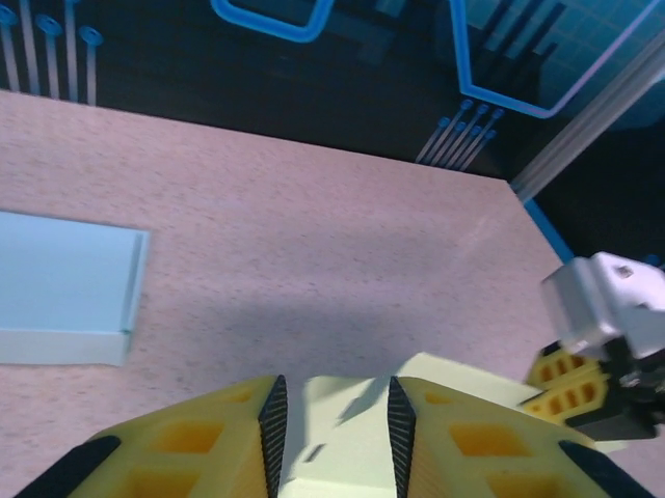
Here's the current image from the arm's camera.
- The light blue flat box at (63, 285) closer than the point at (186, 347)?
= Yes.
